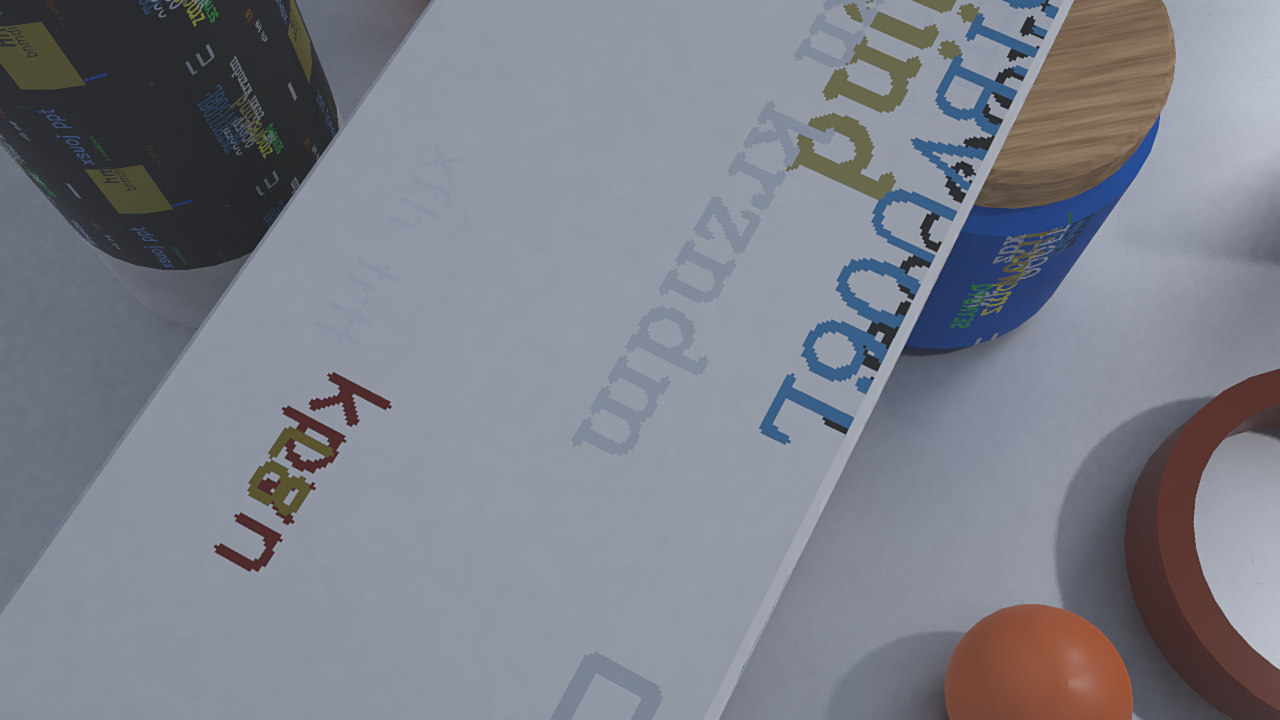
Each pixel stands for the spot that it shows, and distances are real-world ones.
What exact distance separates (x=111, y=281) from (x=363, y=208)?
0.280 m

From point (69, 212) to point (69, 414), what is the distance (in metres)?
0.071

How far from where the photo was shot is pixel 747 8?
0.443 feet

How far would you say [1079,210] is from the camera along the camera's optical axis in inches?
11.79

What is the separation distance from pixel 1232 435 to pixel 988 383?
0.066 meters

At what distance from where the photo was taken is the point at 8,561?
1.141 feet

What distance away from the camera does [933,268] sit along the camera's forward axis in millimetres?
125

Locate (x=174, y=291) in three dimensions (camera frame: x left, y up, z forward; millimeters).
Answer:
(123, 18, 348)

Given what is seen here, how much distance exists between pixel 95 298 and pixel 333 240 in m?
0.280

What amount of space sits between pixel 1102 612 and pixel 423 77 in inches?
10.64

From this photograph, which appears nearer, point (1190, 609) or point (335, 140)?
point (335, 140)

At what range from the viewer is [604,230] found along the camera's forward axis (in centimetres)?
12.6

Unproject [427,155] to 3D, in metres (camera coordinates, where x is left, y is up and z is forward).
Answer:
(0.021, 0.020, 0.129)

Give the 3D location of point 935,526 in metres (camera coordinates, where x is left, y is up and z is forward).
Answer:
(-0.078, -0.044, 0.351)

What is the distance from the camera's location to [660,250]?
12.5 cm

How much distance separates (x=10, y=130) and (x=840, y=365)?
0.223 m

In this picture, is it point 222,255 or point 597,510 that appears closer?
point 597,510

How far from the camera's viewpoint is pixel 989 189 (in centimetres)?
28.7

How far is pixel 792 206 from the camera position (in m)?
0.127

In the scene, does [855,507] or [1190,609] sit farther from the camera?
[855,507]

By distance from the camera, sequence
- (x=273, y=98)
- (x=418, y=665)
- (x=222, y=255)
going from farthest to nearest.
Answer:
(x=222, y=255), (x=273, y=98), (x=418, y=665)

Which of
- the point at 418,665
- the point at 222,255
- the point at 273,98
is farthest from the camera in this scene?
the point at 222,255

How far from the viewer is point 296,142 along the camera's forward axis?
1.048 ft
